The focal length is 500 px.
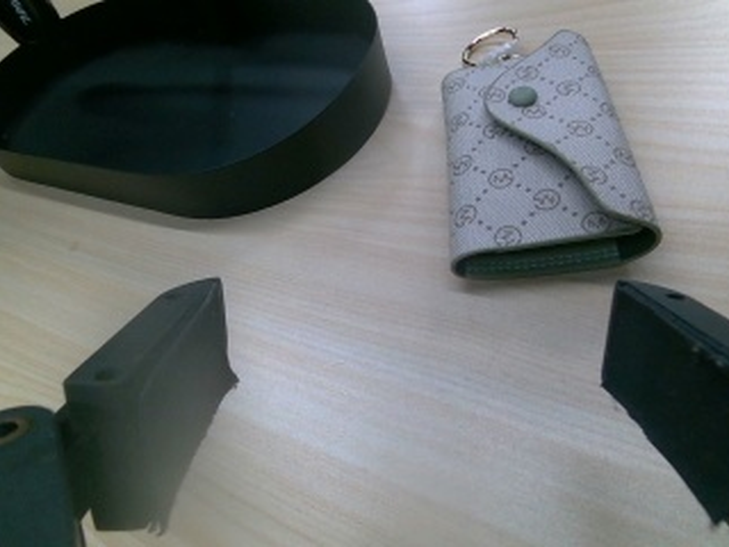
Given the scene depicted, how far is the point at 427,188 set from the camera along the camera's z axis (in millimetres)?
210

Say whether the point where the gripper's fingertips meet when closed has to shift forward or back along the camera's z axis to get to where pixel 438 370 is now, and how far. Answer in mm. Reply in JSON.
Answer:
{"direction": "forward", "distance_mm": 50}

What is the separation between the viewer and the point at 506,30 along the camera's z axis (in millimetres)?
248

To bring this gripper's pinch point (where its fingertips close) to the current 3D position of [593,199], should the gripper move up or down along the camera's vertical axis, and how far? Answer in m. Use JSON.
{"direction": "up", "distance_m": 0.030}

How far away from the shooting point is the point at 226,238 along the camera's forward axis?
226 millimetres

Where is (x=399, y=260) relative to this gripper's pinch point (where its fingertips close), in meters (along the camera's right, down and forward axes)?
(0.004, -0.011, 0.080)

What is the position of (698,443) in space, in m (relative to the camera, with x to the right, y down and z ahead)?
(0.050, 0.026, 0.073)

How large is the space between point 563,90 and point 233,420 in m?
0.170

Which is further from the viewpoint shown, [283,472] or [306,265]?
[306,265]

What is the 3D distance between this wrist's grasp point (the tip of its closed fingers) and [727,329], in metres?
0.059

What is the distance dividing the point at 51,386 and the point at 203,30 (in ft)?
0.852

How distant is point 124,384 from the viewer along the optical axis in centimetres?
6.3

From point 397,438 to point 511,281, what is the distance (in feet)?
0.219

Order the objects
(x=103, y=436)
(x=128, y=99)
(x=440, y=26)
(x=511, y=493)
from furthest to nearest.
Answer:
(x=128, y=99) > (x=440, y=26) > (x=511, y=493) > (x=103, y=436)

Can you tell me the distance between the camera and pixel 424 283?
183 mm

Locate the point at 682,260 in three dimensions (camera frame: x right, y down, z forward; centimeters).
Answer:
(10.5, -0.4, 16.1)

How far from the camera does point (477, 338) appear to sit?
0.165 metres

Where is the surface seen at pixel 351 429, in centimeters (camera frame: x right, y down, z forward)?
(-0.4, 5.0, 15.9)

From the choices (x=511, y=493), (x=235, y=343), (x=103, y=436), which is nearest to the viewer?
(x=103, y=436)

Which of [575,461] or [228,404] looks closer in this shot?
[575,461]

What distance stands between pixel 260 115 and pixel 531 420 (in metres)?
0.211

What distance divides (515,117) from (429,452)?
0.392ft

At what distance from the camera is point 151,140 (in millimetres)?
289

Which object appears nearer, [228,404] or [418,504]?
[418,504]

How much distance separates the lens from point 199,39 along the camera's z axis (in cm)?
34.7

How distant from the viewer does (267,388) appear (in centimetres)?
17.6

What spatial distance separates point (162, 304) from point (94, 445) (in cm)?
2.8
